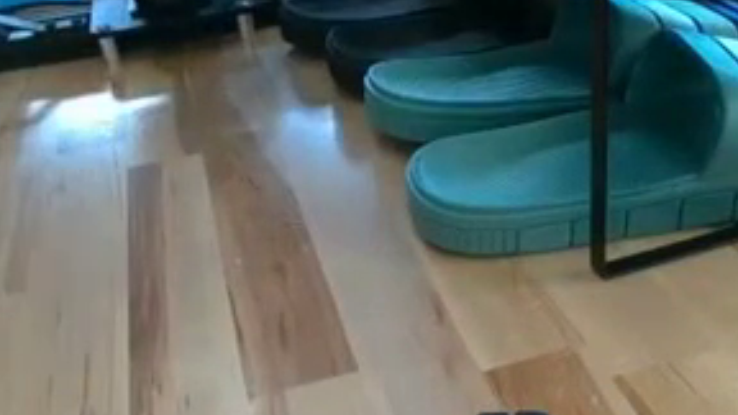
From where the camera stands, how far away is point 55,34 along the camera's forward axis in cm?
68.0

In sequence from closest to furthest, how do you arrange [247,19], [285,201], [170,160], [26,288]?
1. [26,288]
2. [285,201]
3. [170,160]
4. [247,19]

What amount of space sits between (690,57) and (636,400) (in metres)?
0.19

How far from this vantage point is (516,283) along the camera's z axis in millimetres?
361

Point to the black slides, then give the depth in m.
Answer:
[426,1], 0.618 m

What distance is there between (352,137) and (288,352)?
198mm

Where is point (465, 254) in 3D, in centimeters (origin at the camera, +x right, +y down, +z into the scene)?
(4.5, 2.2, 38.4)

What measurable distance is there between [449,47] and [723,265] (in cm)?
26.4

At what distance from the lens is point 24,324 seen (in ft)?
1.24

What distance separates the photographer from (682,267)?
35.6 cm

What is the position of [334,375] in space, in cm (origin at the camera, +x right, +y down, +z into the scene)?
(-1.3, 6.5, 32.2)

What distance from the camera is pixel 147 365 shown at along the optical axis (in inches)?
13.47

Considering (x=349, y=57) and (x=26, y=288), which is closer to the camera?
(x=26, y=288)

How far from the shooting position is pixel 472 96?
0.48m

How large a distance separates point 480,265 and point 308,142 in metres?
0.17

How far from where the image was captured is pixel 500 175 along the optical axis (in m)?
0.40

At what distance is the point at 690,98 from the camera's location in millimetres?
395

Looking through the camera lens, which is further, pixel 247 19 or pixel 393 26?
pixel 247 19
